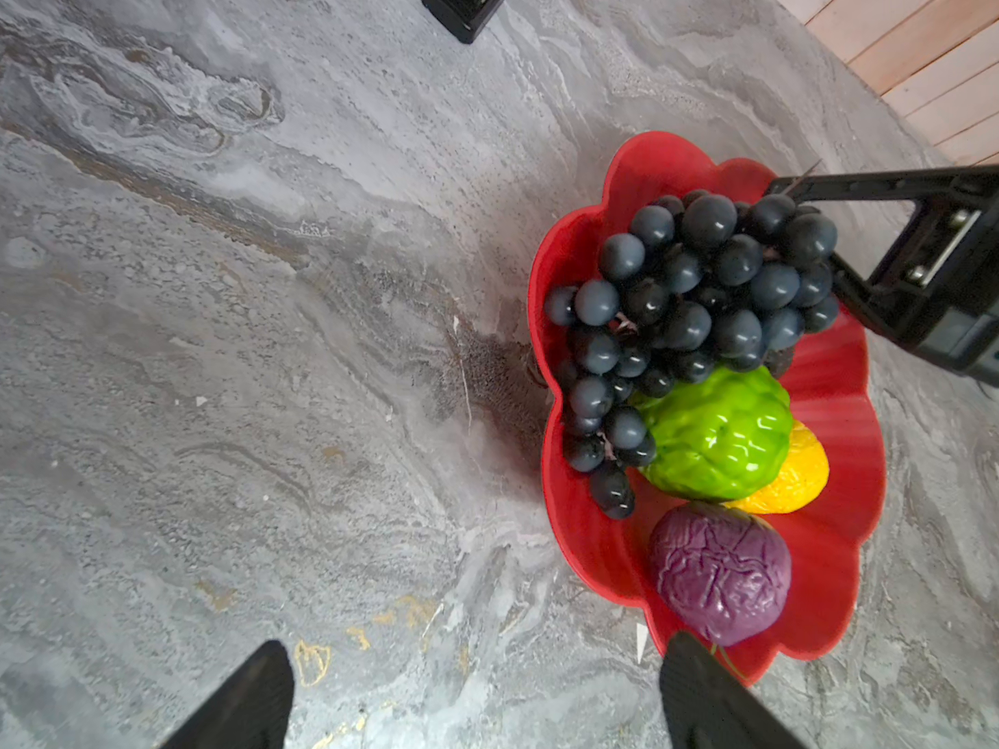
Can I get the width of the green fruit near (719,427) (cm)? Leave out the unit.
=> 5.9
Which one is more distant from the lens: the red bowl or the purple fruit near (719,559)?
=> red bowl
Quick one: depth of the green fruit near (719,427) (cm)? Leave out the unit.
=> 19.4
